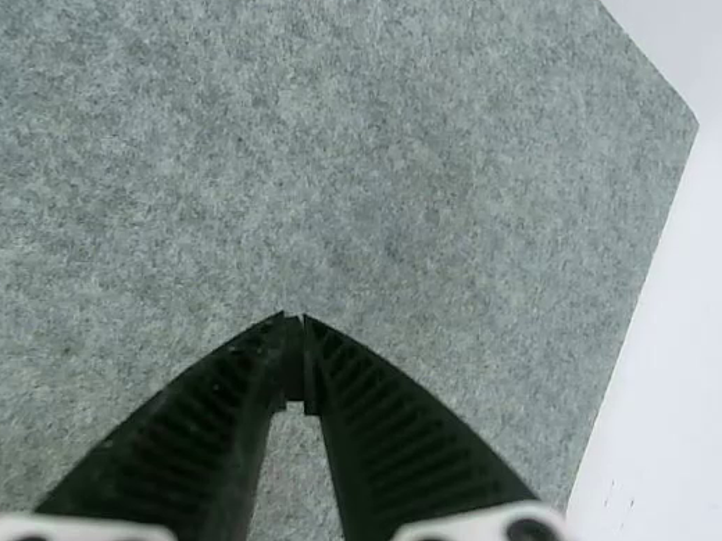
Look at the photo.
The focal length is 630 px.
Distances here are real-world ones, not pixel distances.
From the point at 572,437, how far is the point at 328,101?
The segment joining the point at 572,437 and the point at 328,101 has a length of 266 mm.
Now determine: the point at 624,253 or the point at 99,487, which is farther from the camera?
Of the point at 624,253 and the point at 99,487, the camera is farther from the point at 624,253.
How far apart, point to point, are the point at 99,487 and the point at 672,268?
The straight-line distance between the point at 99,487 and the point at 672,268 is 414 mm.
